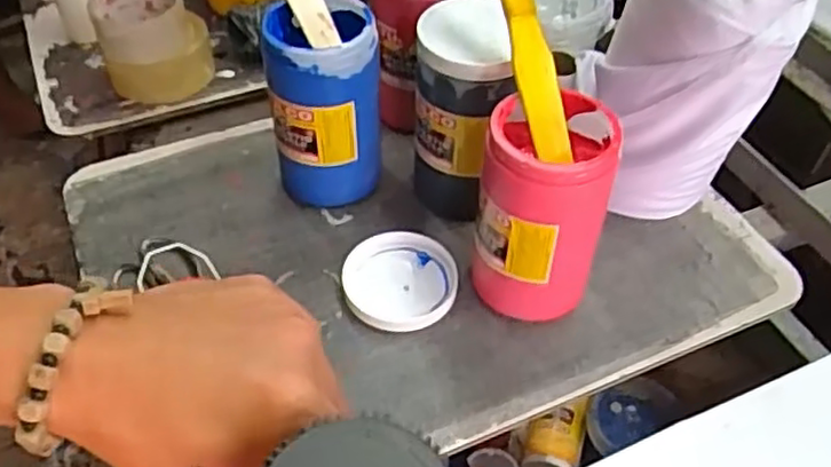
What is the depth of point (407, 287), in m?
0.641
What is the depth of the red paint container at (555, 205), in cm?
59.6
